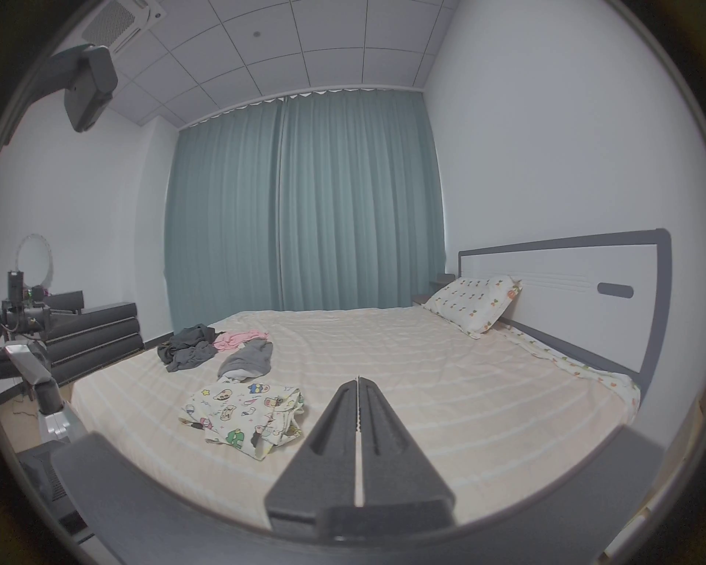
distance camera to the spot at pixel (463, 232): 143.3 centimetres.
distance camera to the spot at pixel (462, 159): 125.2 centimetres.
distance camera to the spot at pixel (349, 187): 177.0 centimetres.
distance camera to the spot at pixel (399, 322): 114.1 centimetres.
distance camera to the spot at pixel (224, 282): 187.6 centimetres.
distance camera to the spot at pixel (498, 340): 72.4 centimetres.
